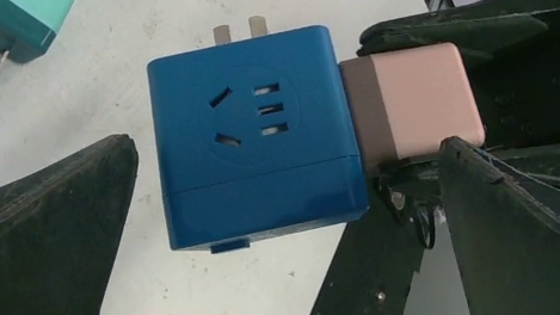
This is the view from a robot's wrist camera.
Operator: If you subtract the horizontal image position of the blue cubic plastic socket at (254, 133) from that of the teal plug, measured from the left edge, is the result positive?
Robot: no
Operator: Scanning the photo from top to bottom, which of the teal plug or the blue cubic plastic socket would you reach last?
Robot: the blue cubic plastic socket
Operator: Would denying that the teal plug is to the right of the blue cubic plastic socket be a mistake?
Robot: no
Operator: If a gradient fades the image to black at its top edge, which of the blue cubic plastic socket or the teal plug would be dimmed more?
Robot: the teal plug
